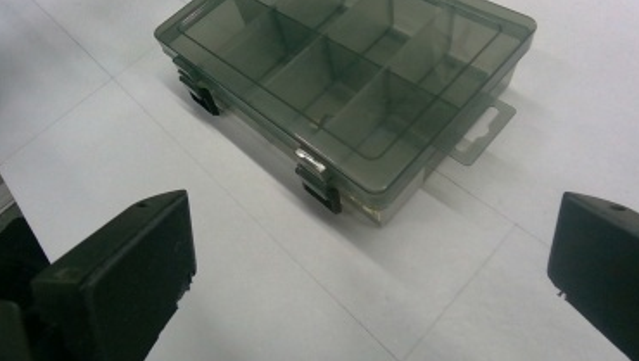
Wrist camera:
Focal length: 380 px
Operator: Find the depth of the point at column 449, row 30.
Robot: 23.1 cm or so.
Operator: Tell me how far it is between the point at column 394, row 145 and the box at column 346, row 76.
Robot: About 8.7 cm apart.
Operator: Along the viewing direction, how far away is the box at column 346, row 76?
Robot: It's about 24.4 cm away.
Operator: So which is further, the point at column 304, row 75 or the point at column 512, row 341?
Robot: the point at column 304, row 75
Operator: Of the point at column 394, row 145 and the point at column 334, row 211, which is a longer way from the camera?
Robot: That would be the point at column 334, row 211.
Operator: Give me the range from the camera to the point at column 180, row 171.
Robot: Depth: 25.5 cm.
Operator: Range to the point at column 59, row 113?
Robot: Roughly 30.8 cm from the viewpoint.
